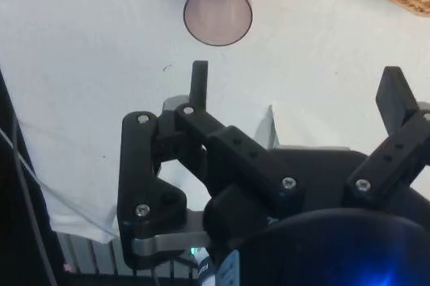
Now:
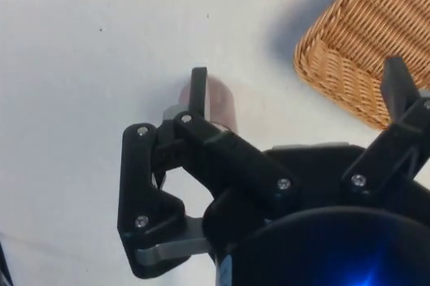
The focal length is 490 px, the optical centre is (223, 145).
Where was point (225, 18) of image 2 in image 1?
out of view
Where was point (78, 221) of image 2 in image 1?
[94, 105]
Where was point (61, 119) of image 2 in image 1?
out of view
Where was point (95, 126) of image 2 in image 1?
[108, 1]
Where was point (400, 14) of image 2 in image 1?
out of view
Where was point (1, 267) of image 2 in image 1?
[20, 149]
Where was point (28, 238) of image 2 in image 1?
[46, 121]
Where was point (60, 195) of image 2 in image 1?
[74, 76]
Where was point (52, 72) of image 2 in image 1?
out of view
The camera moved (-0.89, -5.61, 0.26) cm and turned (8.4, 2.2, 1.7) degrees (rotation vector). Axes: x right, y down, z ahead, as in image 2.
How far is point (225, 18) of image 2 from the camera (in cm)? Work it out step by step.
Match in image 1: out of view, so can't triangulate
Estimated depth: about 51.5 cm
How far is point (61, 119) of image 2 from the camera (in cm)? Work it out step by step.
Match in image 1: out of view, so can't triangulate
Estimated depth: about 59.2 cm
